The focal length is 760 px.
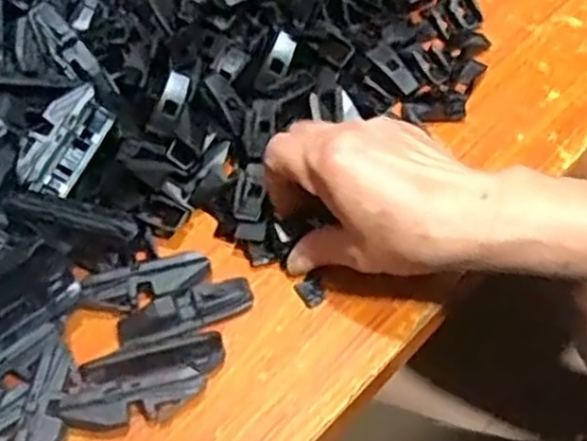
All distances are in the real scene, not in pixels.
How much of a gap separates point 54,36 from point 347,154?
9.02 inches

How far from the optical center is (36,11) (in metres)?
0.492

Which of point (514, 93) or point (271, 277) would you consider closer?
point (271, 277)

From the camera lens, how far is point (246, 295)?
42.8 centimetres

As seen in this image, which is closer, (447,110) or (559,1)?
(447,110)

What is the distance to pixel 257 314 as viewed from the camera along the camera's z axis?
0.429 metres

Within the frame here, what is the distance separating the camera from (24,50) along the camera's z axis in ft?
1.601

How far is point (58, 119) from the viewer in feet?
1.512

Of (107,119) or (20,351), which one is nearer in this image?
(20,351)

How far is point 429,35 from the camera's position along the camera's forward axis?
54.1 cm

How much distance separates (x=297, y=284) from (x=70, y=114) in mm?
170

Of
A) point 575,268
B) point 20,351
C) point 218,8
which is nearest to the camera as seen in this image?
point 575,268

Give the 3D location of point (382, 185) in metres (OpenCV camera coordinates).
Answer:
(0.043, -0.017, 0.367)

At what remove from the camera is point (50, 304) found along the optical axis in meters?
0.415

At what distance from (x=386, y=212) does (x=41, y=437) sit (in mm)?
202

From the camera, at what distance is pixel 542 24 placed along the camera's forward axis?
550 millimetres

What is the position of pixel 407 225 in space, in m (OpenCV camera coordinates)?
(0.055, 0.003, 0.363)

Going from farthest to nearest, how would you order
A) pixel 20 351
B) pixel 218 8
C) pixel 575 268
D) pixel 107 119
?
1. pixel 218 8
2. pixel 107 119
3. pixel 20 351
4. pixel 575 268

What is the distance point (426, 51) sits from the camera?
533mm

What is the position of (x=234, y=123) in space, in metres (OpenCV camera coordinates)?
(-0.037, -0.061, 0.481)

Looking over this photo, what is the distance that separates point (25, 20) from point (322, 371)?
28.8cm

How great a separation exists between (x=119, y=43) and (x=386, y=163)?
234 millimetres

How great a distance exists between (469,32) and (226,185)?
0.702 ft
